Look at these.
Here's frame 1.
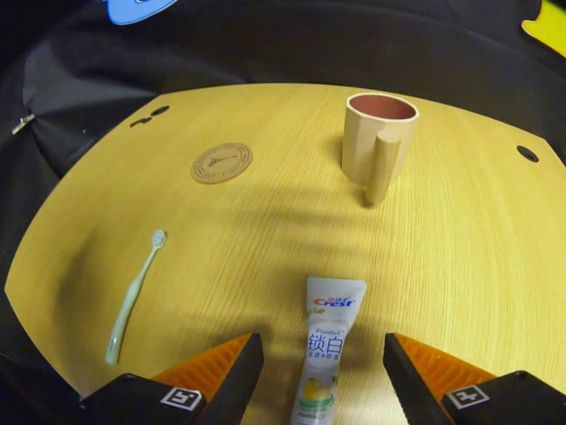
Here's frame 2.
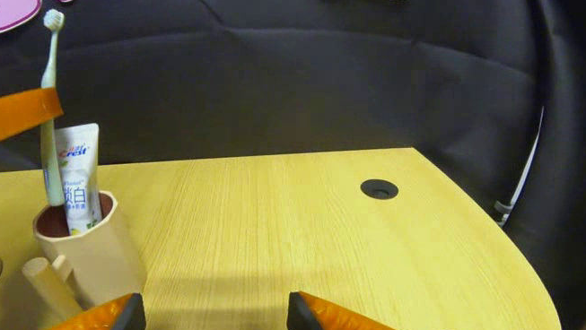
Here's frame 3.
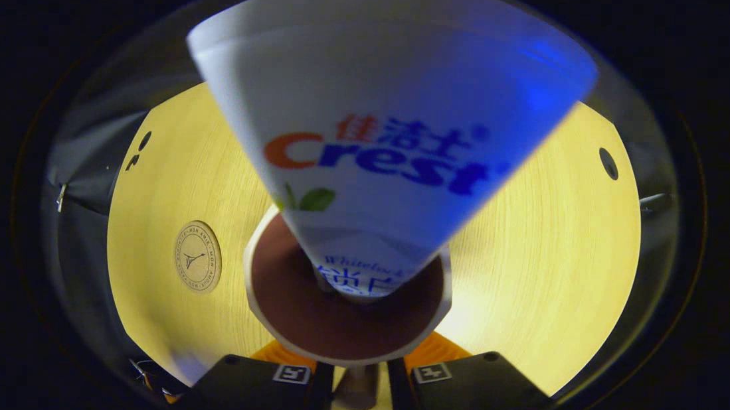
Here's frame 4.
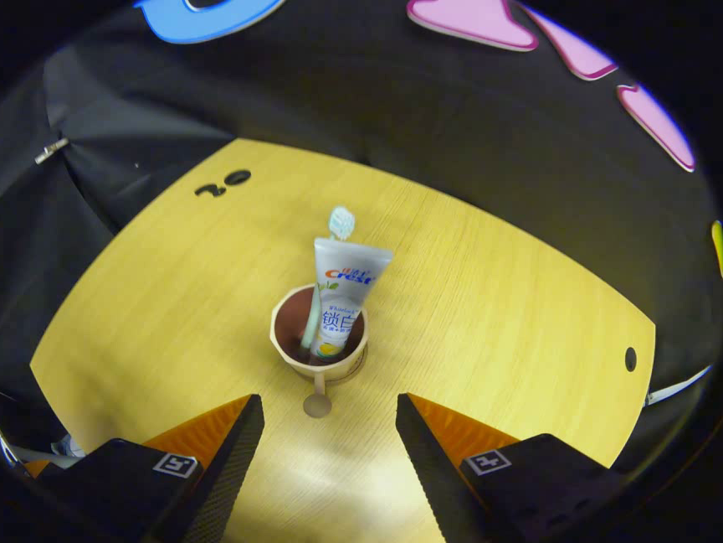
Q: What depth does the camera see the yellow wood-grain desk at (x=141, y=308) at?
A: approx. 293 mm
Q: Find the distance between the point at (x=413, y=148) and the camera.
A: approx. 365 mm
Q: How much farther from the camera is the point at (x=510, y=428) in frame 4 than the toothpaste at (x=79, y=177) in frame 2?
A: 65 mm
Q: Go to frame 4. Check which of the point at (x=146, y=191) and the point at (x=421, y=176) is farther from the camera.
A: the point at (x=146, y=191)
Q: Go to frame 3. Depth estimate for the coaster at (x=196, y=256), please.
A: approx. 179 mm
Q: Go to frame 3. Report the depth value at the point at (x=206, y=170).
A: approx. 203 mm
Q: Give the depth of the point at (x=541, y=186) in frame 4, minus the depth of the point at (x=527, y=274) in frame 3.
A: 155 mm
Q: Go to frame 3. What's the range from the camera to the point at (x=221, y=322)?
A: approx. 160 mm
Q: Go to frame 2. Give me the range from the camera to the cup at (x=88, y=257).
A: approx. 159 mm
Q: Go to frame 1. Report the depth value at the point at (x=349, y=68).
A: approx. 436 mm
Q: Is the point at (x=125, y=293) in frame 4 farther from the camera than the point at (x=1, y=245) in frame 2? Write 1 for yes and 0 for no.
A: 1
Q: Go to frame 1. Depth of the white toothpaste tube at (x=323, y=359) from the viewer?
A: approx. 143 mm
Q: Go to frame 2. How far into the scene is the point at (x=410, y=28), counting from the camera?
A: approx. 384 mm
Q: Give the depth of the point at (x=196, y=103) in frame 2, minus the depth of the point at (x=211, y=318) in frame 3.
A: 251 mm
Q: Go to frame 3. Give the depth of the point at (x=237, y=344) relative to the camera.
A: approx. 153 mm
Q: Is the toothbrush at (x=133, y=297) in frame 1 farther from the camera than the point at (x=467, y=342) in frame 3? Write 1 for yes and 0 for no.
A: 1
